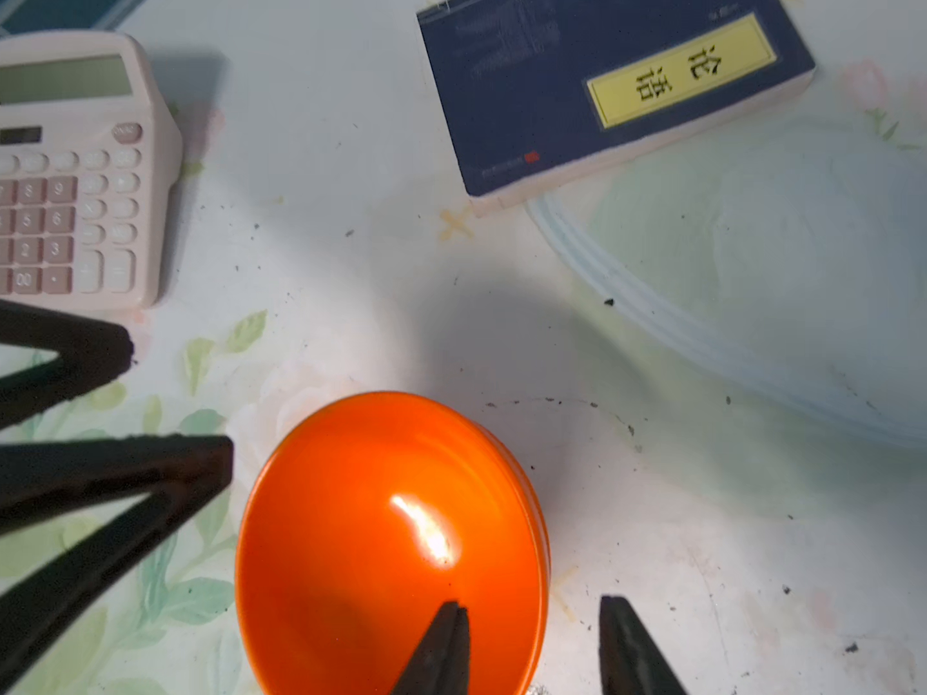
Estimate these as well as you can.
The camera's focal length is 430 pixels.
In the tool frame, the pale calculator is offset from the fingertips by twenty-six centimetres left, eight centimetres up and twenty-two centimetres forward.
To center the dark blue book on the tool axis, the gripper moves three centimetres right and twelve centimetres up.
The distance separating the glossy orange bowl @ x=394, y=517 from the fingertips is ten centimetres.
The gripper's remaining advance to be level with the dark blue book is twenty-two centimetres.
